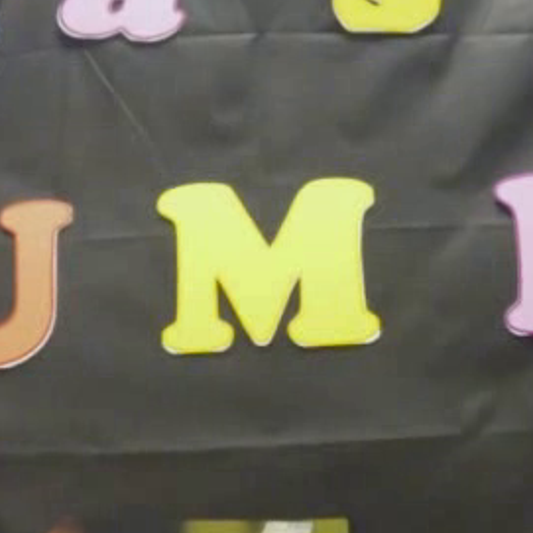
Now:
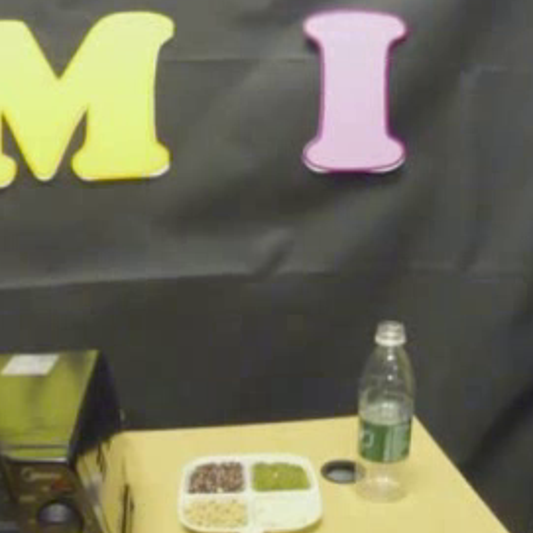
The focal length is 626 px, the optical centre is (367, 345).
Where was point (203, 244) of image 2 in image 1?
[415, 406]
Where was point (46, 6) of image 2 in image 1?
[248, 169]
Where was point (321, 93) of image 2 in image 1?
[518, 257]
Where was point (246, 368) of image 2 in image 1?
[463, 520]
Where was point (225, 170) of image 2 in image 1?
[432, 334]
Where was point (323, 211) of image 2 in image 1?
[525, 372]
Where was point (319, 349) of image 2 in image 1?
[528, 502]
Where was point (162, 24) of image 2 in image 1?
[363, 191]
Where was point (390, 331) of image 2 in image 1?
out of view
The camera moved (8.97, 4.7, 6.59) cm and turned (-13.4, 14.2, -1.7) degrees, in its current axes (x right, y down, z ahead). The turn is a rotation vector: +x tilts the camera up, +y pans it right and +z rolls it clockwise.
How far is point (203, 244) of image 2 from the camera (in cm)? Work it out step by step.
In image 1: (415, 406)
Lens distortion: too large to triangulate
Depth by eye ≈ 92.3 cm
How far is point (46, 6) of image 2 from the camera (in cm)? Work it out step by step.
In image 1: (248, 169)
Lens distortion: too large to triangulate
Depth by eye ≈ 74.2 cm
